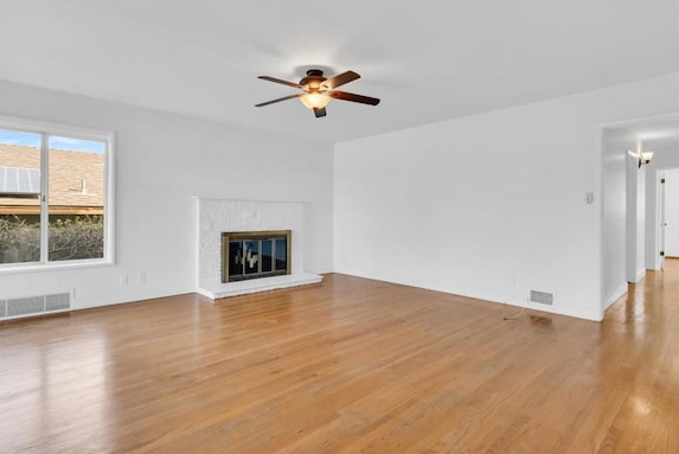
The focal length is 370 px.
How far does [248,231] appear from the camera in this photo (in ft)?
19.9

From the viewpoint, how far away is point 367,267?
686 cm

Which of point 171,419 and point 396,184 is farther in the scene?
point 396,184

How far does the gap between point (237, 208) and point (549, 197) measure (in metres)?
4.45

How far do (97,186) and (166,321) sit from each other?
7.02 feet

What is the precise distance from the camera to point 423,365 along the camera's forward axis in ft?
9.74

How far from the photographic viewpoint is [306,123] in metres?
5.80

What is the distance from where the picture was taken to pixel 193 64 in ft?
11.6

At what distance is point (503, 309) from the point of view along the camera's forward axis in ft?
15.3

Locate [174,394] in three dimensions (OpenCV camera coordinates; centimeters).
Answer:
(-111, 113, 249)

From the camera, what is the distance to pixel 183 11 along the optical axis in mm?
2601

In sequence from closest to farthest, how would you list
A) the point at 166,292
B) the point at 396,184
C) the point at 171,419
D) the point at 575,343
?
1. the point at 171,419
2. the point at 575,343
3. the point at 166,292
4. the point at 396,184

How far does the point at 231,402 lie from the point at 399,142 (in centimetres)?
497

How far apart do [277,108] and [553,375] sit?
426 cm

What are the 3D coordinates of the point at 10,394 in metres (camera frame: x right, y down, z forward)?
(-2.20, 1.12, 2.46)

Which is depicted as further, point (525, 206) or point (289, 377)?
point (525, 206)

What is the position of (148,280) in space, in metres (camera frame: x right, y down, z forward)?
(-2.65, 0.74, 5.12)

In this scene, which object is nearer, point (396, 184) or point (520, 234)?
point (520, 234)

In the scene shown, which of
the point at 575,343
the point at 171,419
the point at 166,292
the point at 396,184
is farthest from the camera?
the point at 396,184

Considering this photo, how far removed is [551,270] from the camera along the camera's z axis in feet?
14.9

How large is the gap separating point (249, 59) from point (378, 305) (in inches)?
129

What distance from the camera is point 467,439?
6.59 feet

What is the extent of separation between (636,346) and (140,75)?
548 centimetres
